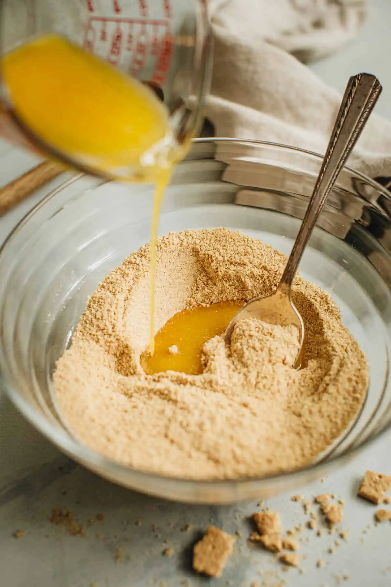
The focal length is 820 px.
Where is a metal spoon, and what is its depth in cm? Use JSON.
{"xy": [325, 184], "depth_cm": 46.9}
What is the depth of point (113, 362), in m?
0.47
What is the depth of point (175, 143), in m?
0.43
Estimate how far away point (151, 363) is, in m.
0.48
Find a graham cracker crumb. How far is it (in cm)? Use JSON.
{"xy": [224, 376], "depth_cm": 46.4}
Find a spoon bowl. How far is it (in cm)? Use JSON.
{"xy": [272, 314], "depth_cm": 49.5}
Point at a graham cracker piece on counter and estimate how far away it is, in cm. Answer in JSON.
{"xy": [212, 551], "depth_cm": 41.9}
